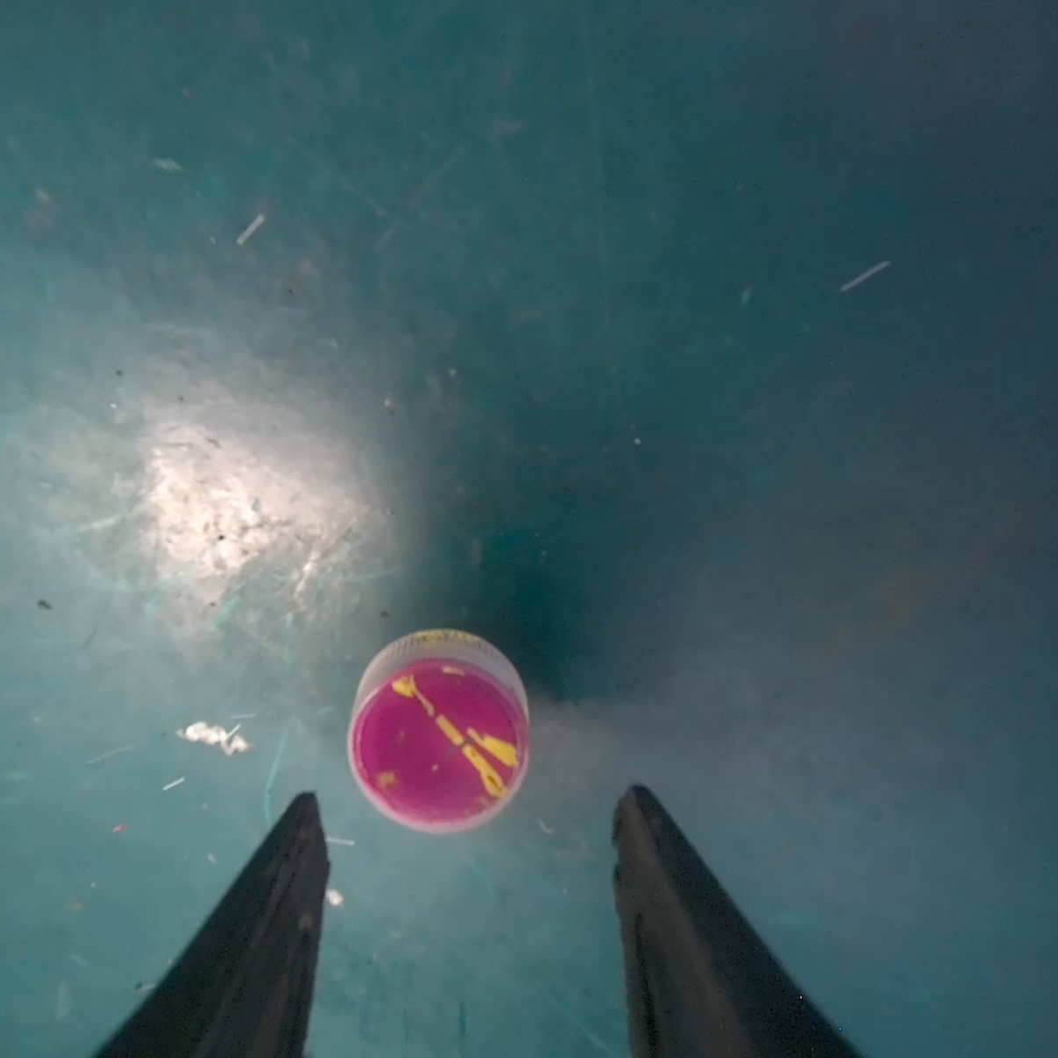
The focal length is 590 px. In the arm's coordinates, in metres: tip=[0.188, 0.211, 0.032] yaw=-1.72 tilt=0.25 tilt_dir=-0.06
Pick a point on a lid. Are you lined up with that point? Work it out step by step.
Lid: at (443, 725)
Going straight down, the gripper lands at: (463, 834)
Gap right in the picture ≈ -0.004 m
Gap up in the picture ≈ 0.019 m
Picture right, in the arm's axes = (cos(yaw), sin(yaw)) = (cos(-1.72), sin(-1.72)) = (-0.149, -0.989)
Picture up, in the arm's axes = (-sin(yaw), cos(yaw)) = (0.989, -0.149)
Move = gap right * picture right + gap up * picture up = -0.004 * (-0.149, -0.989) + 0.019 * (0.989, -0.149) = (0.019, 0.001) m
Goal = tip + move = (0.188, 0.211) + (0.019, 0.001) = (0.207, 0.212) m
Distance to move = sqrt(0.019^2 + 0.001^2) = 0.019 m
Lined up (within 0.02 m)? 0.019 < 0.02, so yes
